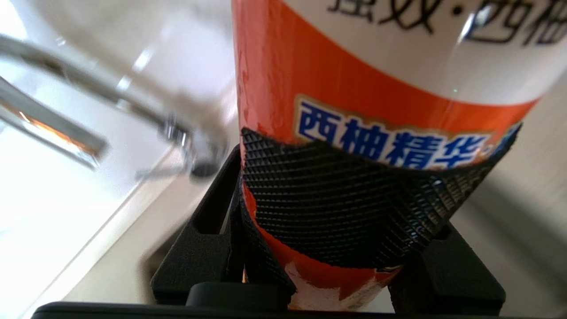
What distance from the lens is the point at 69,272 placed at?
0.608 meters

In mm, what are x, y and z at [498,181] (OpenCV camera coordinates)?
(206, 18, 276)

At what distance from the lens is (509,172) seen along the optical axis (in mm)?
259

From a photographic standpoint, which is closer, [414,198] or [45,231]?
[414,198]

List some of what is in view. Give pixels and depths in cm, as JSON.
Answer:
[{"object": "orange label", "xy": [354, 80], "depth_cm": 4.8}]

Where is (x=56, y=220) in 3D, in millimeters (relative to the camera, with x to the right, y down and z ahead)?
(-423, 107, 523)

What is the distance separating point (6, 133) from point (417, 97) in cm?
54.3

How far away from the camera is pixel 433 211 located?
65 millimetres

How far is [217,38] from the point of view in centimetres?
44.4

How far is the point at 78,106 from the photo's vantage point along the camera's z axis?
1.377 feet

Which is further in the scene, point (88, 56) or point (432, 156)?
point (88, 56)

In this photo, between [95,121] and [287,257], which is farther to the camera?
[95,121]

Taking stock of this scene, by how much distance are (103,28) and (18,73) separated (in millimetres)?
120

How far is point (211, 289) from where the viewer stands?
0.067 m

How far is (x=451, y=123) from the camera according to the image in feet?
0.164

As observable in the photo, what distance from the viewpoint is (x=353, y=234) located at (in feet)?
0.227

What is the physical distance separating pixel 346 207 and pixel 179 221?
1.666 feet

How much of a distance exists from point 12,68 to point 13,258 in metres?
0.385
